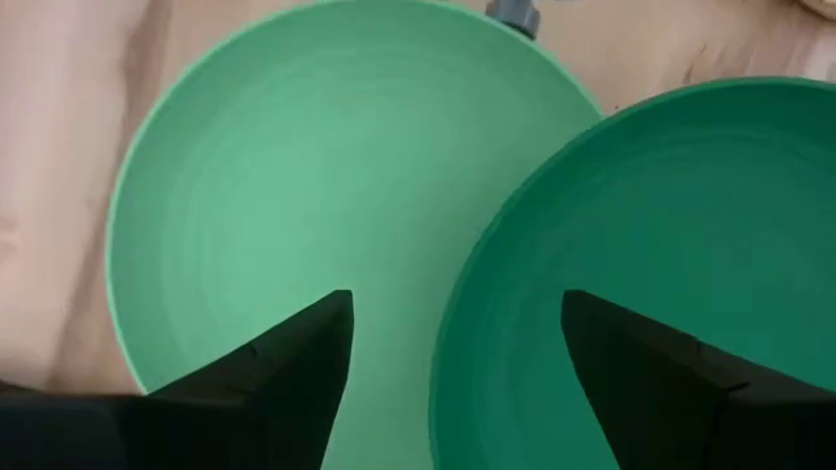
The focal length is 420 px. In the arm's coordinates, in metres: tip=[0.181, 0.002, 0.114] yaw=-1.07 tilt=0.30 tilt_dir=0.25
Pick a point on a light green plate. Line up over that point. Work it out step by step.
Light green plate: pixel (289, 184)
Where the gripper would land: (423, 260)
Gap right in the picture ~ -0.072 m
Gap up in the picture ~ 0.041 m
Picture right, in the arm's axes = (cos(yaw), sin(yaw)) = (cos(-1.07), sin(-1.07)) = (0.480, -0.877)
Picture up, in the arm's axes = (-sin(yaw), cos(yaw)) = (0.877, 0.480)
Move = gap right * picture right + gap up * picture up = -0.072 * (0.480, -0.877) + 0.041 * (0.877, 0.480) = (0.001, 0.083) m
Goal = tip + move = (0.181, 0.002) + (0.001, 0.083) = (0.182, 0.085) m
Distance to move = sqrt(0.001**2 + 0.083**2) = 0.083 m
Lined up before the move (within 0.02 m)? 0.083 >= 0.02, so no
